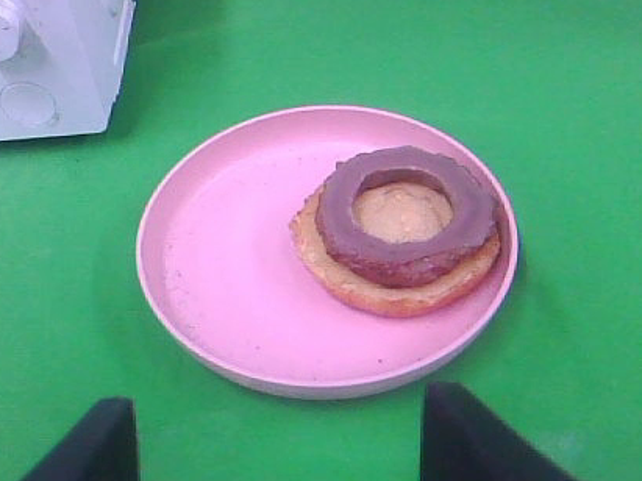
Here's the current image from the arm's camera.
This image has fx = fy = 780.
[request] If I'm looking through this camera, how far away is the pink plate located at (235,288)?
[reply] 449 mm
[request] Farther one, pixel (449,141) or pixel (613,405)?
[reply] pixel (449,141)
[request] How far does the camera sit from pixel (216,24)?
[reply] 626 mm
